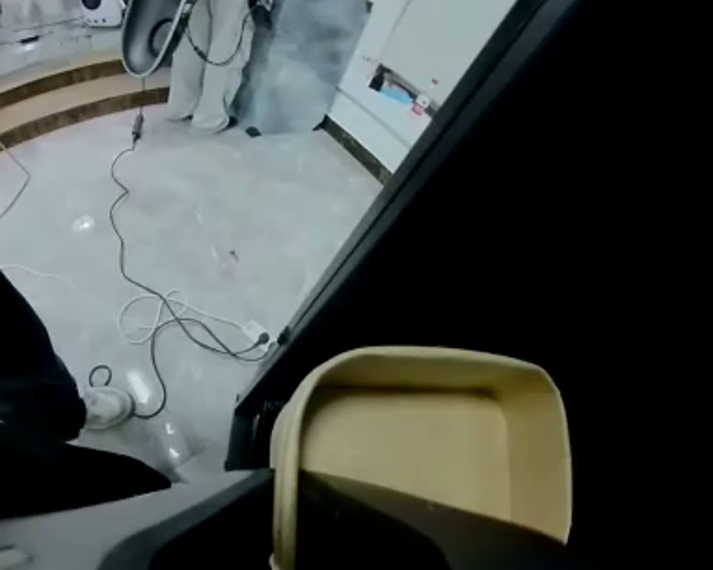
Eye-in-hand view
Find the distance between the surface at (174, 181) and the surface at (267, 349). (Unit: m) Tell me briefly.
About 0.790 m.
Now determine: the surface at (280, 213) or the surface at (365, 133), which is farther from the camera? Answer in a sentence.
The surface at (365, 133) is the more distant one.
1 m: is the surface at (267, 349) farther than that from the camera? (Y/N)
N.
